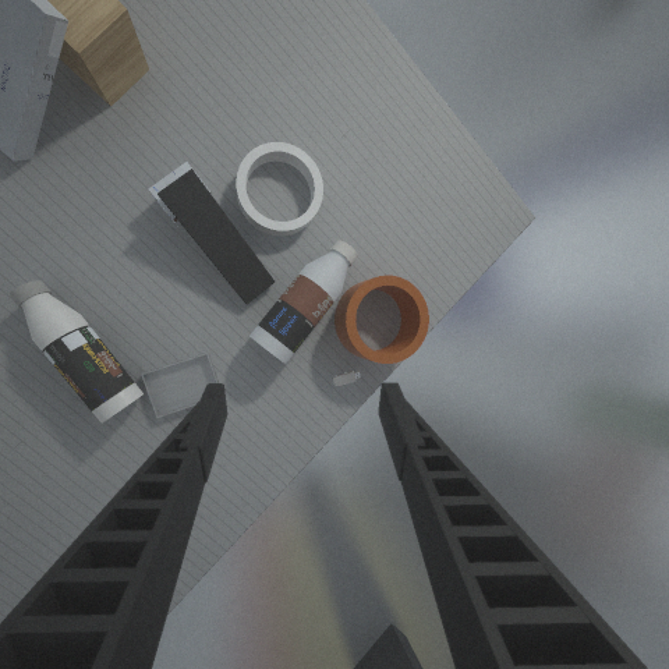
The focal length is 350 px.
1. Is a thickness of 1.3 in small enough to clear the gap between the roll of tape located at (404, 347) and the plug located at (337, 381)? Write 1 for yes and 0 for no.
0
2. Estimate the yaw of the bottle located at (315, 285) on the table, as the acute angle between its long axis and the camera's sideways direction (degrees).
51
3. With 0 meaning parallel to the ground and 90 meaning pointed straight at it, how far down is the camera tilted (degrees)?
75
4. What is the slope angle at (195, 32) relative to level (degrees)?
0
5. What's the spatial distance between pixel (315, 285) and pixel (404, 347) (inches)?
4.9
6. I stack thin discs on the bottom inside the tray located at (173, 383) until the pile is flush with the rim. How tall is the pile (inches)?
0.4
